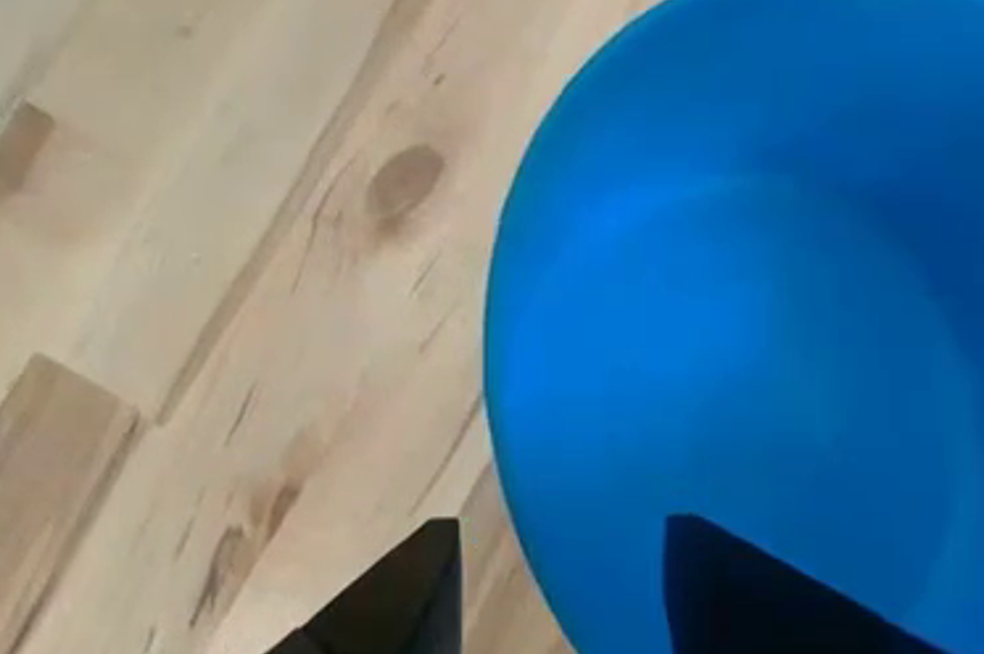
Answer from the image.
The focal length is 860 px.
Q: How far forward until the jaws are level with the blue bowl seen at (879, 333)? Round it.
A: roughly 6 centimetres
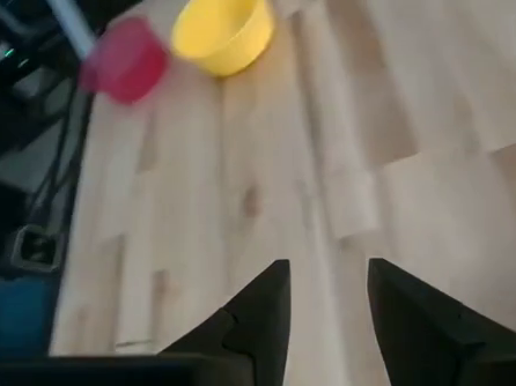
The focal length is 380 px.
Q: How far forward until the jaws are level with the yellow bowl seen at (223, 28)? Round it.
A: roughly 42 centimetres
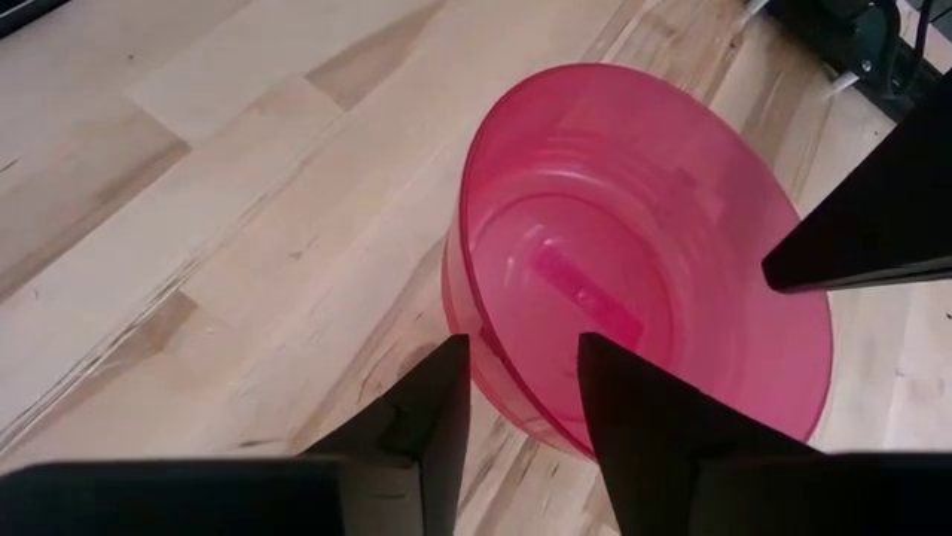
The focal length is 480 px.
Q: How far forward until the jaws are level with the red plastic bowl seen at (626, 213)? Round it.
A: roughly 6 centimetres
